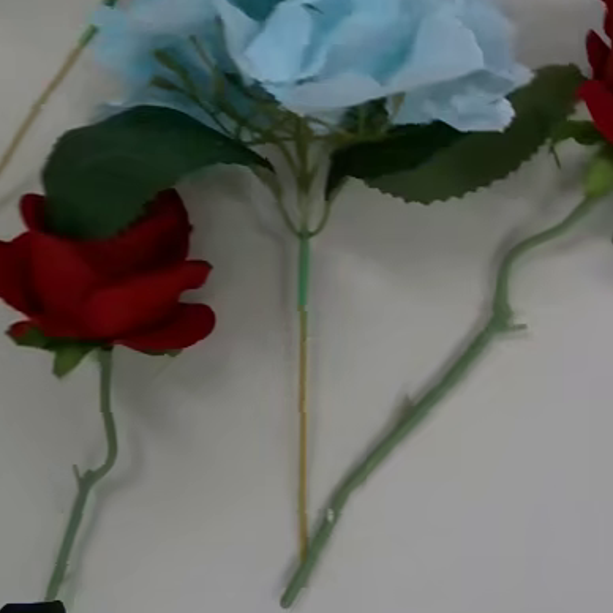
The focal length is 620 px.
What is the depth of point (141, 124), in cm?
23.4
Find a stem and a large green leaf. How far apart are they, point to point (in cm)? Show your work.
Stem: pixel (65, 555), depth ≈ 32.4 cm
Large green leaf: pixel (103, 179), depth ≈ 22.4 cm
Offset in the image plane ≈ 18.5 cm
Depth offset = 32.4 - 22.4 = 10.0 cm
Total distance = √(offset in the image plane² + depth offset²) = √(18.5² + 10.0²) = 21.0 cm
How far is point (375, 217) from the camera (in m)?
0.273
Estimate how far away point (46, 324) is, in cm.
24.2
